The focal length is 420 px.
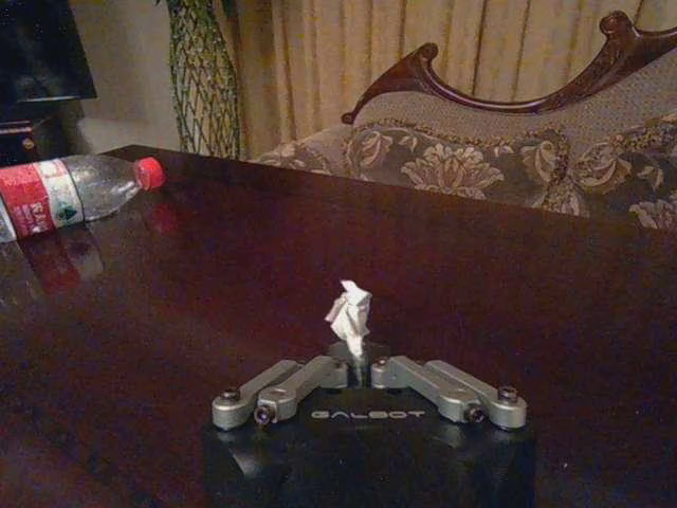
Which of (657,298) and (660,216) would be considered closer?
(657,298)

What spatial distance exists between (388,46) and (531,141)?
111.3 cm

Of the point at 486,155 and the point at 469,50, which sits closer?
the point at 486,155

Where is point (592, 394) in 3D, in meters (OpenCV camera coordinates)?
(0.128, 0.068, 0.203)

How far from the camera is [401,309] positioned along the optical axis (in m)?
0.269

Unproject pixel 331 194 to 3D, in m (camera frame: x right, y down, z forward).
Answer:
(-0.002, -0.068, 0.450)

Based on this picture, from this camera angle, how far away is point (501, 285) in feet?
0.943

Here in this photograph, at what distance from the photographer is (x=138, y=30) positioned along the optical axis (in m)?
2.388

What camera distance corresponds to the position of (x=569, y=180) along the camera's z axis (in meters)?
1.175

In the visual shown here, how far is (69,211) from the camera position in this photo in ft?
1.277

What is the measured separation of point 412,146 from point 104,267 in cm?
118.8

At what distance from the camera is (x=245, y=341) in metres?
0.250

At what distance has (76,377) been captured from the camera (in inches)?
9.06

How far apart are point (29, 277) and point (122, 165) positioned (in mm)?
159

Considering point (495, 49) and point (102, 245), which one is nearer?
point (102, 245)

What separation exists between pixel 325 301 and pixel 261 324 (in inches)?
1.79

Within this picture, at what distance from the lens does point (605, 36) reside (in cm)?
124.0

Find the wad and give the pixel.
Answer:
(351, 306)
